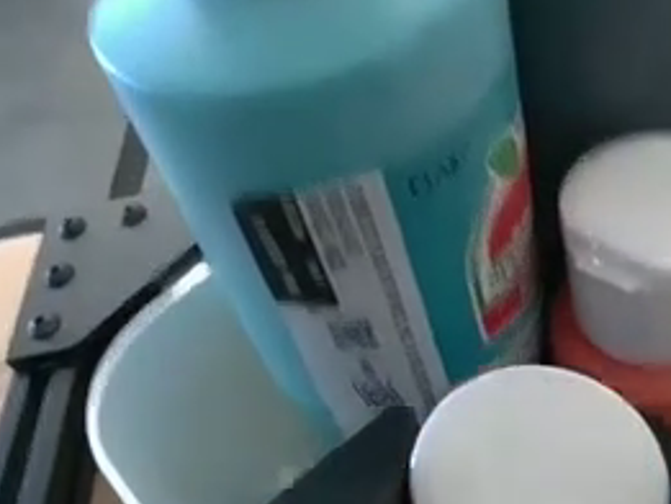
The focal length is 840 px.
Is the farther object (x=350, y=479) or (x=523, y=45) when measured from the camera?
(x=523, y=45)

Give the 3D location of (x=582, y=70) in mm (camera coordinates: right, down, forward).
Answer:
(35, -25, 114)

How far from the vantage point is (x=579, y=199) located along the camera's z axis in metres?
0.11

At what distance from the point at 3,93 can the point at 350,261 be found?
2.32 metres

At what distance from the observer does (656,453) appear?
8.3cm

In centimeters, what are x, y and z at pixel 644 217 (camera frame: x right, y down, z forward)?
(4.0, -0.5, 10.3)

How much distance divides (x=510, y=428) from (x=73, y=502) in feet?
0.55

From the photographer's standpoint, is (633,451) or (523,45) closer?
(633,451)

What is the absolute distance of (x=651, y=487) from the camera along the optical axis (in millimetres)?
81

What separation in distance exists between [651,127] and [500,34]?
0.127 ft

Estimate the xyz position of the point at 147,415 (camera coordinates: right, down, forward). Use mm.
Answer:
(-29, 26, 133)

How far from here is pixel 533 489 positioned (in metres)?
0.08

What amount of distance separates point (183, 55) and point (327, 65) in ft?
0.05

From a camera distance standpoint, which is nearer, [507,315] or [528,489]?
[528,489]

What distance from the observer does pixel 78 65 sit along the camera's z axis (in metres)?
2.24

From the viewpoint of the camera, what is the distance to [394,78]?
0.278 feet

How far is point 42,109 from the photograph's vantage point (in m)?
2.13

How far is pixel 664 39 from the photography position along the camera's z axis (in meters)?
0.11

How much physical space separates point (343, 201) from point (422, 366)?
1.13 inches

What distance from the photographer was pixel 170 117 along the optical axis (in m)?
0.09
